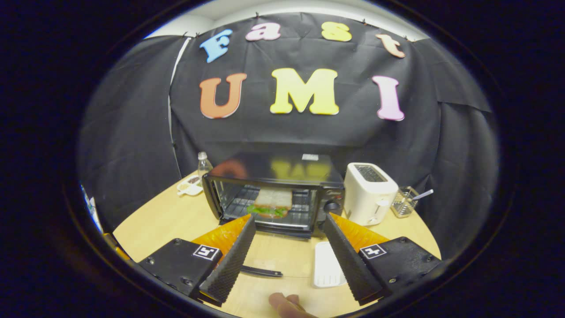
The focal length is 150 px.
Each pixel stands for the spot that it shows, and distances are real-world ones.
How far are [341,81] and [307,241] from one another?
0.774 metres

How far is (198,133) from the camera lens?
63.8 centimetres

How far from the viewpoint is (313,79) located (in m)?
0.580

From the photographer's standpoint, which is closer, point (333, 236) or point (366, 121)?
point (333, 236)

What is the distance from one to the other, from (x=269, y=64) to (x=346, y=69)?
0.409 metres

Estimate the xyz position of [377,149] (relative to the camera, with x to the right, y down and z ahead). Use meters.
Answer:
(0.497, -0.076, 0.629)

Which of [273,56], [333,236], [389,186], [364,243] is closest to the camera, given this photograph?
[364,243]

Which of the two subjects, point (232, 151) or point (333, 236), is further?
point (232, 151)

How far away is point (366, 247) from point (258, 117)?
2.221 ft

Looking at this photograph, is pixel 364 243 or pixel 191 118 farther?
pixel 191 118

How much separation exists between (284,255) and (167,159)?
79.5 cm

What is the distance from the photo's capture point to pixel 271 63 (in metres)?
0.574

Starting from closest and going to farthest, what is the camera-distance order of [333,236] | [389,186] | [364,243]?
[364,243] → [333,236] → [389,186]

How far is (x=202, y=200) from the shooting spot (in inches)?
18.18

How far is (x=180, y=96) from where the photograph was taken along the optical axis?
1.829ft

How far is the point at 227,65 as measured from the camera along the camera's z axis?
1.834ft

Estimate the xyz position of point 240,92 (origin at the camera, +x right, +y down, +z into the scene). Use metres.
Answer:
(-0.217, -0.407, 0.615)

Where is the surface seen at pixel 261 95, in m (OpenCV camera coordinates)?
(-0.107, -0.376, 0.618)

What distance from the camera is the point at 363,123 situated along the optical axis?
599 millimetres

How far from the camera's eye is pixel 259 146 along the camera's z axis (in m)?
0.674

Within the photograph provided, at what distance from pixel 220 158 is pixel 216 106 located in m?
0.311

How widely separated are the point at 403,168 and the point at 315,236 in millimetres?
732

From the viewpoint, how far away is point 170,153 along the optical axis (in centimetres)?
61.0
